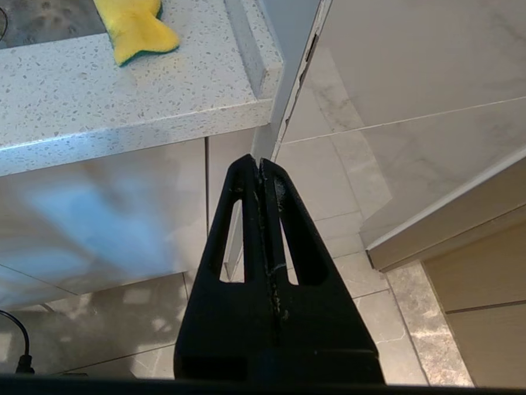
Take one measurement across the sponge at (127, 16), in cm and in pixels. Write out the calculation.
True size ≈ 5.4 cm
Opposite edges: (105, 25), (160, 5)
Size in pixels = √((160 - 105)² + (25 - 5)²) = 59 px
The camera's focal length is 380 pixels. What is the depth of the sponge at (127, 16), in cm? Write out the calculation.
Distance = focal length · true size / size in pixels = 380 · 5.4 / 59 = 34.8 cm
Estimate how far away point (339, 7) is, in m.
0.229
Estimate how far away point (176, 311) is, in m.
1.011
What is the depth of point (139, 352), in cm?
97.2
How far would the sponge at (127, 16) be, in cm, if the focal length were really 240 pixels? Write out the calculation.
Distance = focal length · true size / size in pixels = 240 · 5.4 / 59 = 22.0 cm
